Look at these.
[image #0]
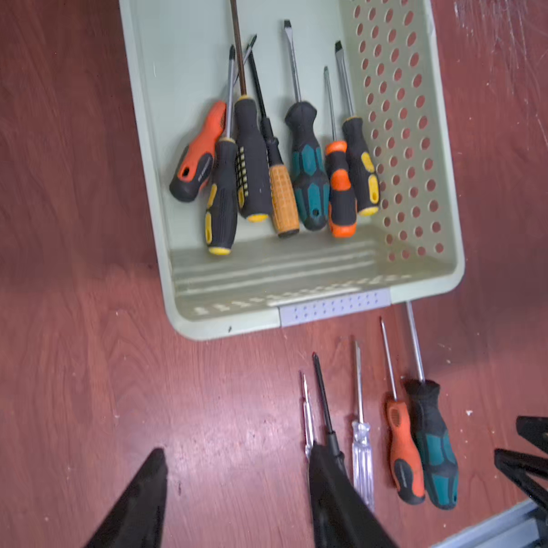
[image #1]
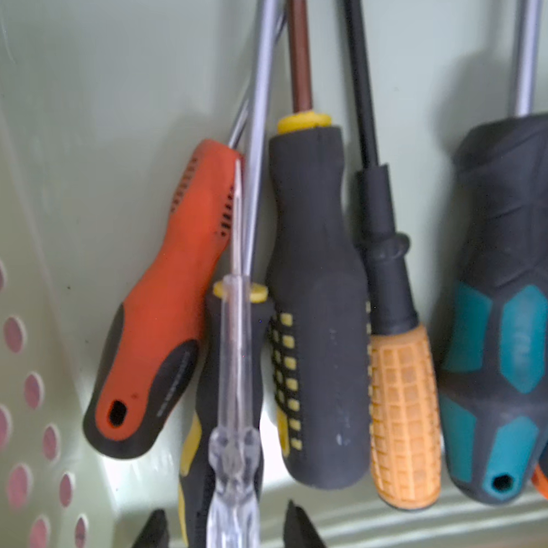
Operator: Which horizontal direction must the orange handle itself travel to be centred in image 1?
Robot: right
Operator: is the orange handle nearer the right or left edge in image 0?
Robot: right
